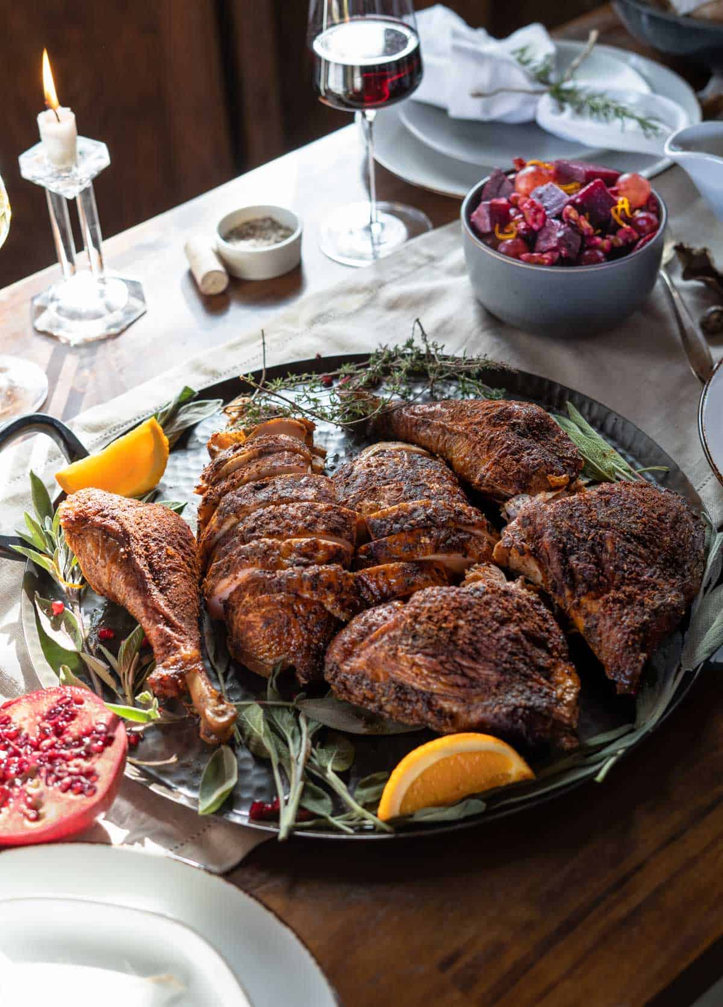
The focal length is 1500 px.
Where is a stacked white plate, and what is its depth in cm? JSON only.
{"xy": [499, 144], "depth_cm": 123.9}
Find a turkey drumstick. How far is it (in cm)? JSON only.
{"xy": [149, 590], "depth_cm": 82.7}
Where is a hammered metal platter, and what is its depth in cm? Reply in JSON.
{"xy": [253, 687], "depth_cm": 82.3}
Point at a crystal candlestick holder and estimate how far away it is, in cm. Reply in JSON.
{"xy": [79, 287], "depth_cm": 113.2}
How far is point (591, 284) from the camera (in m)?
1.017
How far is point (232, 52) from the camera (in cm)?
167.2
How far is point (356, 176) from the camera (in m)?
1.255
